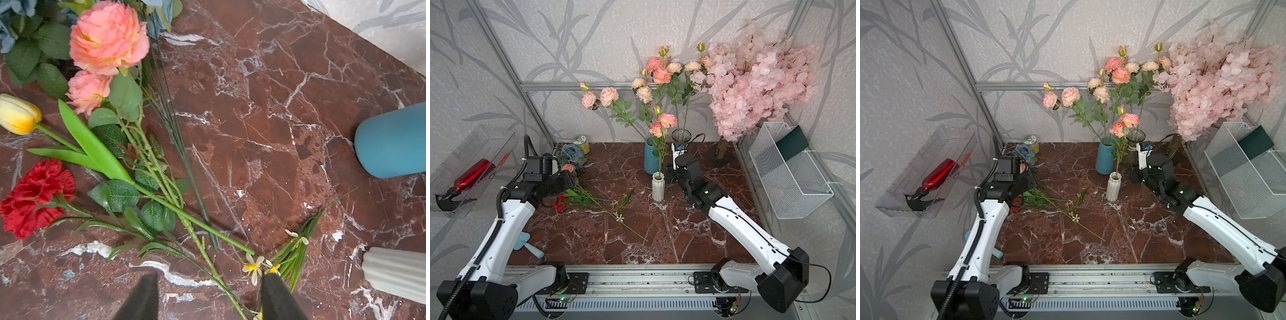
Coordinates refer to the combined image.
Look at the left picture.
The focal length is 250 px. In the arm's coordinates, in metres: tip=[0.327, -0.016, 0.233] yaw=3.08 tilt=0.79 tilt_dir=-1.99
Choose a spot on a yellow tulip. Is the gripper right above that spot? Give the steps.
Yellow tulip: pixel (14, 113)
Spot straight below the gripper: (148, 240)
Error right in the image: about -0.142 m
Error up in the image: about 0.119 m
Image right, in the arm's axes = (cos(yaw), sin(yaw)) = (cos(3.08), sin(3.08)) = (-0.998, 0.062)
Image up, in the arm's axes = (-sin(yaw), cos(yaw)) = (-0.062, -0.998)
Move = error right * image right + error up * image up = -0.142 * (-0.998, 0.062) + 0.119 * (-0.062, -0.998) = (0.134, -0.128) m
Goal = tip + move = (0.327, -0.016) + (0.134, -0.128) = (0.461, -0.144) m
Length of the move = sqrt(0.134^2 + (-0.128)^2) = 0.185 m
Lined up (within 0.02 m)? 0.185 >= 0.02, so no
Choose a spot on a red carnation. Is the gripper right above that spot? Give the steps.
Red carnation: pixel (35, 198)
Spot straight below the gripper: (148, 240)
Error right in the image: about -0.105 m
Error up in the image: about 0.039 m
Image right, in the arm's axes = (cos(yaw), sin(yaw)) = (cos(3.08), sin(3.08)) = (-0.998, 0.062)
Image up, in the arm's axes = (-sin(yaw), cos(yaw)) = (-0.062, -0.998)
Move = error right * image right + error up * image up = -0.105 * (-0.998, 0.062) + 0.039 * (-0.062, -0.998) = (0.102, -0.045) m
Goal = tip + move = (0.327, -0.016) + (0.102, -0.045) = (0.429, -0.061) m
Length of the move = sqrt(0.102^2 + (-0.045)^2) = 0.111 m
Lined up (within 0.02 m)? 0.111 >= 0.02, so no
